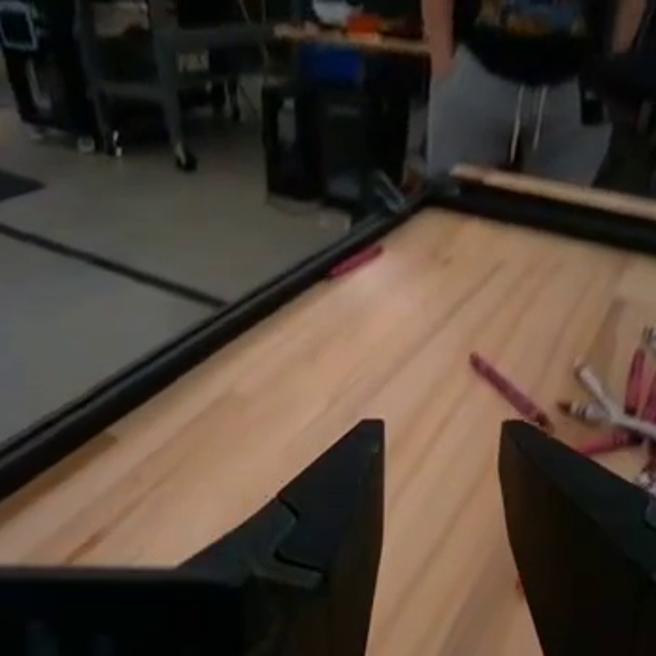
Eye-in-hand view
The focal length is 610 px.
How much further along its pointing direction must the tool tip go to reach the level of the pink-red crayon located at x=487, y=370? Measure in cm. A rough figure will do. Around 33 cm.
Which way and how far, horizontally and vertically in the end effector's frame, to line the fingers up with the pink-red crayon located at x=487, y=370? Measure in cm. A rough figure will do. 6 cm right; 12 cm down.
